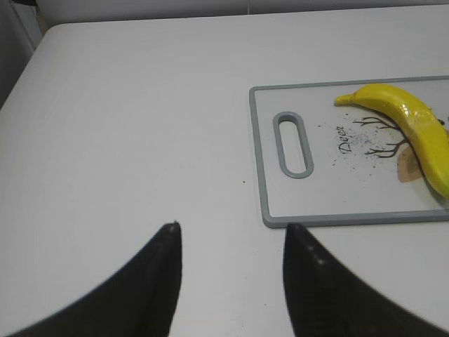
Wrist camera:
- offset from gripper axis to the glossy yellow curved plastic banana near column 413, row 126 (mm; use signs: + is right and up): [218, -37]
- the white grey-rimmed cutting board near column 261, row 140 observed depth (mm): 444
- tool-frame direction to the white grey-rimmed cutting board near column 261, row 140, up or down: down
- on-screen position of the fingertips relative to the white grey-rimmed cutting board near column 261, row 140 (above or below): below
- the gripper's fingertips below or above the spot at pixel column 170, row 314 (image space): above
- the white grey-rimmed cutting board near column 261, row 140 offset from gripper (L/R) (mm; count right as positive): 41
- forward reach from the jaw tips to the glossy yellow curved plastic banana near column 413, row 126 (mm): 299
